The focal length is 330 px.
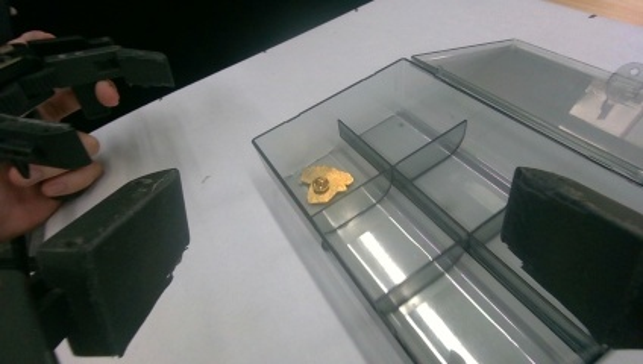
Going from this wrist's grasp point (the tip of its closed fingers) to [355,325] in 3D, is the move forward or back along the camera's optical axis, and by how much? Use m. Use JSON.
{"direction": "forward", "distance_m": 0.054}

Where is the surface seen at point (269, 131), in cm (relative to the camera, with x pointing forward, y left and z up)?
(20.8, 3.3, 3.2)

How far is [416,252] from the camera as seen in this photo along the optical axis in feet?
0.604

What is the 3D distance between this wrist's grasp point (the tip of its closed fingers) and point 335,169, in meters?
0.123

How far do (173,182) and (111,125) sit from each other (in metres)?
0.320

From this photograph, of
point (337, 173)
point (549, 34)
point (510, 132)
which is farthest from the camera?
point (549, 34)

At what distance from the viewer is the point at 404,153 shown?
9.12 inches

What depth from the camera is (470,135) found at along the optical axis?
0.210m

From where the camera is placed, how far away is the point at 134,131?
1.066ft

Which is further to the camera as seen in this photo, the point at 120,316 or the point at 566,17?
the point at 566,17

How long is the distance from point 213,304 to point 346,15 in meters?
0.350

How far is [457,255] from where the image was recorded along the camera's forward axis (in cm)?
16.5

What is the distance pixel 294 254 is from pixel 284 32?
1.103ft

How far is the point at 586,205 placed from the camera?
6.6cm

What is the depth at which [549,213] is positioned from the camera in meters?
0.074

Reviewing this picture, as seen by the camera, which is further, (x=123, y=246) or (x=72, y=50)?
(x=72, y=50)

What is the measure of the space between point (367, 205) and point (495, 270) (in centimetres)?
7.8

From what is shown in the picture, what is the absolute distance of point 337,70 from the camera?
321mm

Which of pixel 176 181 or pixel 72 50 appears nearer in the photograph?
pixel 176 181

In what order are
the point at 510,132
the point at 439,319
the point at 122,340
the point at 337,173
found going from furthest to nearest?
the point at 337,173 → the point at 510,132 → the point at 439,319 → the point at 122,340

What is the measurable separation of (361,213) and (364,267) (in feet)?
0.117

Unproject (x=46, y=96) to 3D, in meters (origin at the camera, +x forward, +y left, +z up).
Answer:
(0.230, 0.193, 0.060)

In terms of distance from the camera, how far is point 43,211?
0.264m

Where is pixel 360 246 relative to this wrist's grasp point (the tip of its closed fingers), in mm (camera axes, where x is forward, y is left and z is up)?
(81, -14, -31)

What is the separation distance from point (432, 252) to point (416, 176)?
0.172ft

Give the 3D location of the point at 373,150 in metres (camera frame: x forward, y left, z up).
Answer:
(0.207, -0.033, 0.019)

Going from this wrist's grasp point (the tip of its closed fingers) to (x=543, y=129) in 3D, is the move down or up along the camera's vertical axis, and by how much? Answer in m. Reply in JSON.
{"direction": "up", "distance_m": 0.033}
